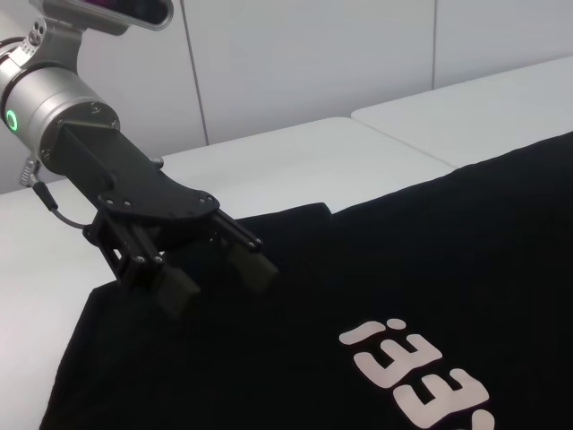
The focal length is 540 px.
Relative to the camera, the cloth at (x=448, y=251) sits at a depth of 0.47 metres.
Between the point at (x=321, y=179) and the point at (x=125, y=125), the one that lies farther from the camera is the point at (x=125, y=125).
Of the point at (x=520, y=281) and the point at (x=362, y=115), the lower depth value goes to the point at (x=520, y=281).
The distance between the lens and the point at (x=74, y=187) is 0.67 metres.
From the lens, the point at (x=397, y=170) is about 0.63 metres away.
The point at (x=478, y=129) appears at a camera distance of 0.72 metres.
